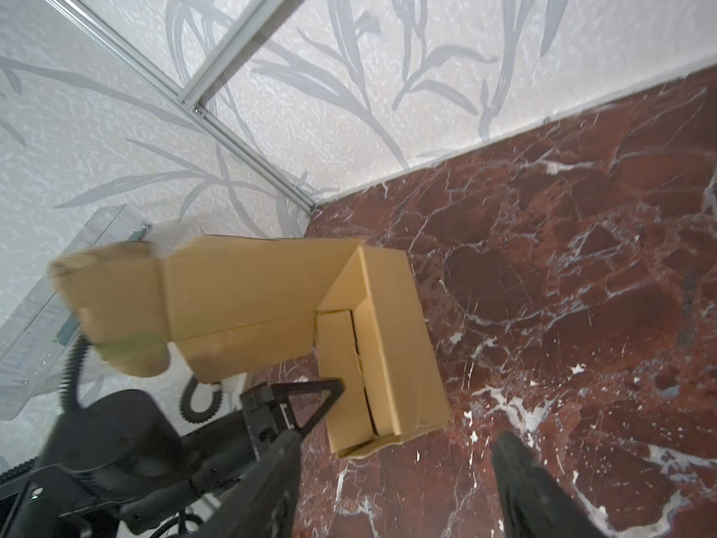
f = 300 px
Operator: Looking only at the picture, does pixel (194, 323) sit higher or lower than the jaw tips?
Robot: higher
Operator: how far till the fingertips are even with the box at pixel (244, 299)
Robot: 7.0 inches
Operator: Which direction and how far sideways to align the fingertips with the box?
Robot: left by 5.3 inches
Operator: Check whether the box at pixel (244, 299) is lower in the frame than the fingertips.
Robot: no
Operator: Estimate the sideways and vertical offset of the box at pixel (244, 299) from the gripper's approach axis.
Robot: left by 5.3 inches and down by 2.4 inches
